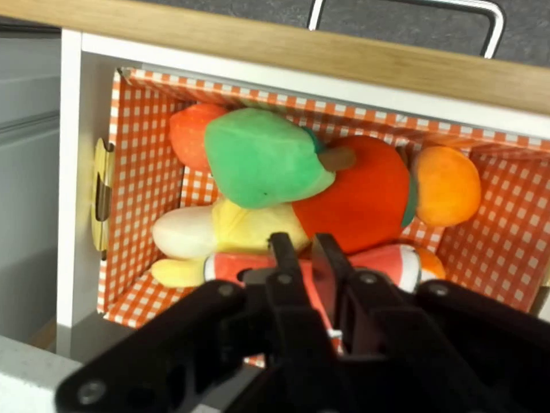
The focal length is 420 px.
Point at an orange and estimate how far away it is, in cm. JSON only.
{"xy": [447, 186], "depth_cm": 27.6}
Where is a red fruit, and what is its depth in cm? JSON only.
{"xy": [358, 201], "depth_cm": 26.6}
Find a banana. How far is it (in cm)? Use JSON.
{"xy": [255, 226], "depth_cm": 29.6}
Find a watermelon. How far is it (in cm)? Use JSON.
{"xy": [238, 263], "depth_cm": 28.1}
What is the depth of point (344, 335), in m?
0.133
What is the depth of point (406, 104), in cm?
21.9
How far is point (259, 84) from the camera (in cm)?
23.5
